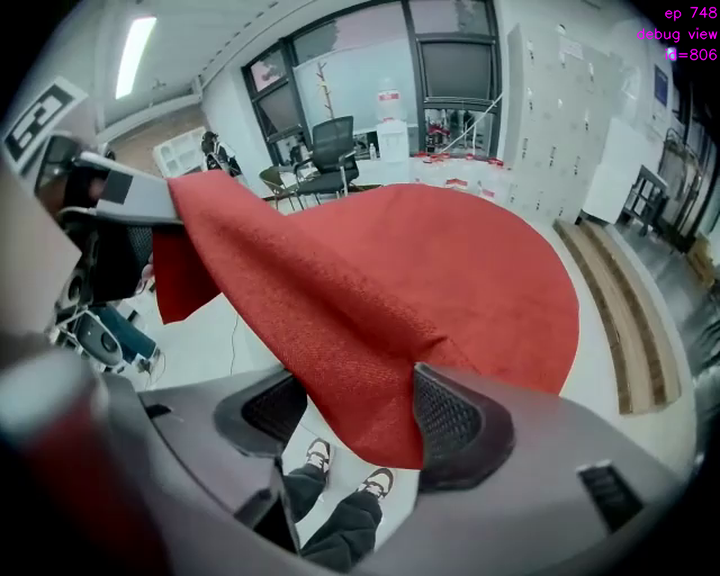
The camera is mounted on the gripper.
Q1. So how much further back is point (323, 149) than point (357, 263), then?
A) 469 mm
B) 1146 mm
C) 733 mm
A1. B

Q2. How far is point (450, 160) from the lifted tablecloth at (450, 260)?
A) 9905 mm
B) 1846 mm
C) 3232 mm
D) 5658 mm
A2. B

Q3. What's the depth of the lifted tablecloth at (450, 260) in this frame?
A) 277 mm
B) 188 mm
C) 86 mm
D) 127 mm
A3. B

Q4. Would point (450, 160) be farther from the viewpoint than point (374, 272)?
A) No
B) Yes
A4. B

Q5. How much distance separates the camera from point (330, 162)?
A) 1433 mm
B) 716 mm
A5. A

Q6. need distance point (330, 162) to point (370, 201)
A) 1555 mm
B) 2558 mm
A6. A

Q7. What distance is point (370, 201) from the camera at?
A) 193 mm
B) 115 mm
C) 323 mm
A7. C

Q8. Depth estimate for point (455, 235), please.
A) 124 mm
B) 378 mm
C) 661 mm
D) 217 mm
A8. D

